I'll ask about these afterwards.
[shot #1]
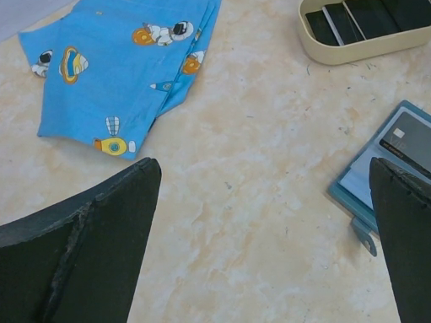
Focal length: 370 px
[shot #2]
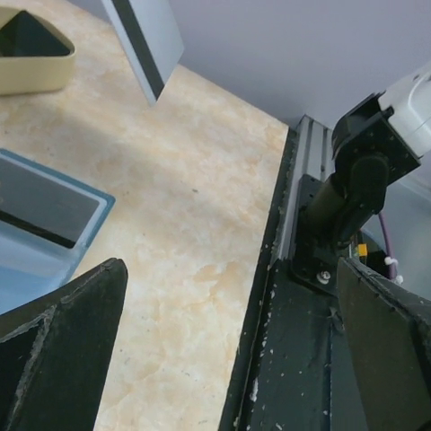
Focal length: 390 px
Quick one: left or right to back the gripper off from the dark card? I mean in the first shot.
left
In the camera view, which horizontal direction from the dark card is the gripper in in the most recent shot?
right
